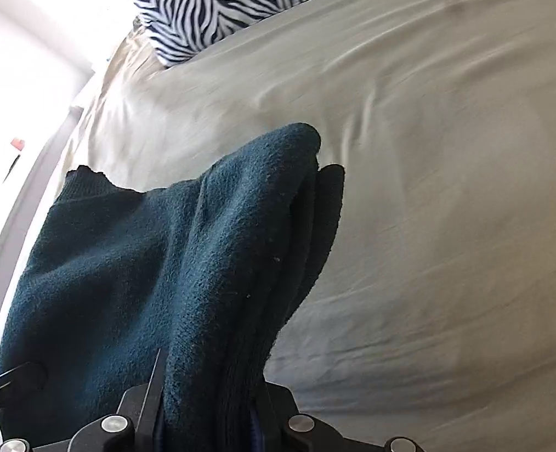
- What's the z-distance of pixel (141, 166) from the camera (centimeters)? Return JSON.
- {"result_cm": 51.4}
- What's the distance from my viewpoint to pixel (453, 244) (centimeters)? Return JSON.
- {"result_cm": 21.7}
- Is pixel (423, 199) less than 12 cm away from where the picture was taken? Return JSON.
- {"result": false}
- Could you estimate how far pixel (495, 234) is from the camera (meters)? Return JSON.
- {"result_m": 0.204}
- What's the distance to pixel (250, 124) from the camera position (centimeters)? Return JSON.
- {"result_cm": 41.7}
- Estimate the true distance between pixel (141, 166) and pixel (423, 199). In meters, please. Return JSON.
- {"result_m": 0.431}
